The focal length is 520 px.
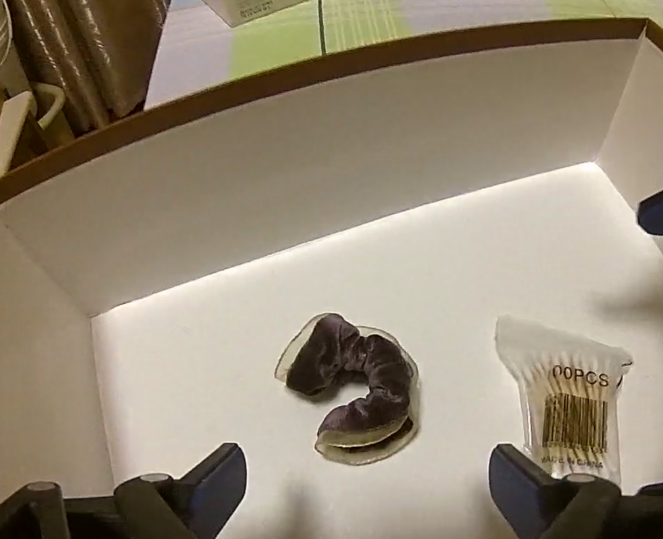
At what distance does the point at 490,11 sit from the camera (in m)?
0.422

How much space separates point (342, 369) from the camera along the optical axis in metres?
0.226

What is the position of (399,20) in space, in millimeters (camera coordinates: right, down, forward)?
(55, -220, 418)

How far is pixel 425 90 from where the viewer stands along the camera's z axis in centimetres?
23.0

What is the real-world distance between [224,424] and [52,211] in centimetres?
13.1

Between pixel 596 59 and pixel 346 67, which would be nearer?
pixel 346 67

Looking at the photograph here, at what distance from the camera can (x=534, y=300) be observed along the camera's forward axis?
26.4 cm

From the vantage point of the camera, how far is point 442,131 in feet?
0.837

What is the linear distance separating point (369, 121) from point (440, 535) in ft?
0.629

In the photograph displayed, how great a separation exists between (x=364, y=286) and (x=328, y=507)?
4.58 inches

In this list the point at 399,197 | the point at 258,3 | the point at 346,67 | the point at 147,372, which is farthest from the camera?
the point at 258,3

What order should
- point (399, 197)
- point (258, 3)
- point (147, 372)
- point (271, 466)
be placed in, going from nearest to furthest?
point (271, 466) → point (147, 372) → point (399, 197) → point (258, 3)

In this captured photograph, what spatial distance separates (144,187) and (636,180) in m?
0.277

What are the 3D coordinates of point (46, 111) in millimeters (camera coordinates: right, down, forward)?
(-830, -475, 1308)

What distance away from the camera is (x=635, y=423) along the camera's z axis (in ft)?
0.727

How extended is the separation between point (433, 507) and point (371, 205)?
162mm

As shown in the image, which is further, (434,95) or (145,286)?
(145,286)

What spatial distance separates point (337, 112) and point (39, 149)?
121.6cm

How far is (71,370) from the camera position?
23.3 centimetres

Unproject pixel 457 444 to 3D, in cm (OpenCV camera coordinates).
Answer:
(5.9, 8.1, 22.8)

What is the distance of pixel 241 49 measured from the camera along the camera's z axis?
411mm

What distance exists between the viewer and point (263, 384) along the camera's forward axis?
0.832 ft
